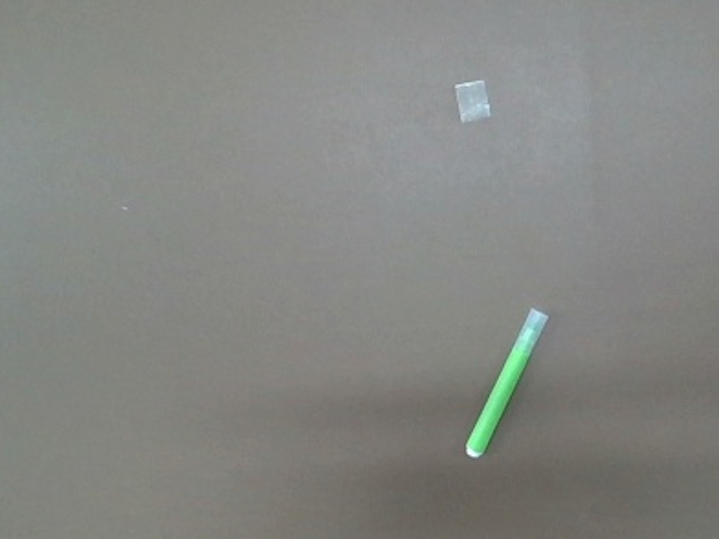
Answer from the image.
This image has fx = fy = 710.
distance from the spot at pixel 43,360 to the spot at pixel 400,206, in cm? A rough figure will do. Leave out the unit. 34
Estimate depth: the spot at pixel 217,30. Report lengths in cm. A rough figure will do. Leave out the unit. 59
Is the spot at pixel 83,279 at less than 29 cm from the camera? No
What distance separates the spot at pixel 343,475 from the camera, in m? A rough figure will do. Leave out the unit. 0.60
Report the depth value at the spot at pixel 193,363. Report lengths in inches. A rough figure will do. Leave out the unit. 24
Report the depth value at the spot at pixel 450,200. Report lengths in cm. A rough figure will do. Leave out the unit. 57
